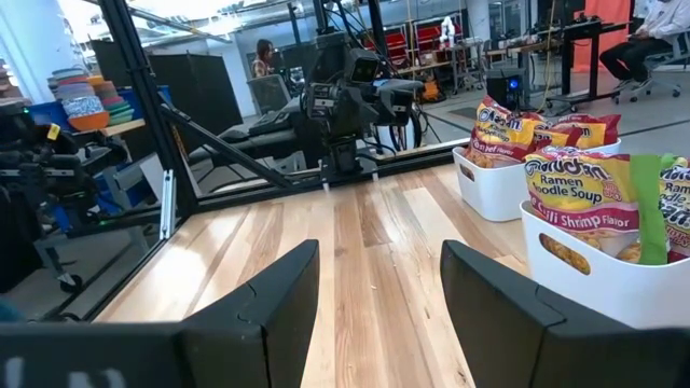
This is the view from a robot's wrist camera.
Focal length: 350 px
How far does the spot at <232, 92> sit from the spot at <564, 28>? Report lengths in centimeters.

Looks like 433.2 centimeters.

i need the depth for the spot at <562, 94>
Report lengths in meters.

4.458 meters, roughly.

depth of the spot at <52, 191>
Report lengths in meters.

The camera is 0.740 meters from the spot at <52, 191>.

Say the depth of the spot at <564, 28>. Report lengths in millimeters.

I'd say 4265 millimeters.

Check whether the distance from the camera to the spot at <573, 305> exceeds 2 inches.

yes

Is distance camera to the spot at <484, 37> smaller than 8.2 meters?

yes

